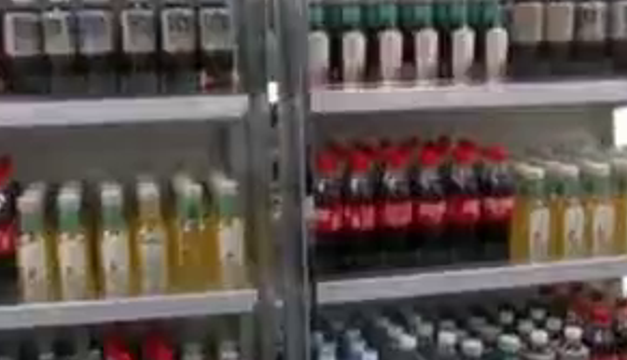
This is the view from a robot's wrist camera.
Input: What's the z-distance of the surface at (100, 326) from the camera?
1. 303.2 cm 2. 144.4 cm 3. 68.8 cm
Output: 2. 144.4 cm
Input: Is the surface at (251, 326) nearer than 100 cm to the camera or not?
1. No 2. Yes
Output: 1. No
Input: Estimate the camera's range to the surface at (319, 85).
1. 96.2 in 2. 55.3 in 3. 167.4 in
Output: 2. 55.3 in
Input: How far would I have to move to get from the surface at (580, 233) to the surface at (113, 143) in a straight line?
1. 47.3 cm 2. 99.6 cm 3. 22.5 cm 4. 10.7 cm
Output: 2. 99.6 cm
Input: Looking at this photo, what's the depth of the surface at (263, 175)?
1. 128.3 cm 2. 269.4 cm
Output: 1. 128.3 cm
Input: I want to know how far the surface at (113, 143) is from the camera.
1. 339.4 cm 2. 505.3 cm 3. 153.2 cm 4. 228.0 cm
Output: 3. 153.2 cm
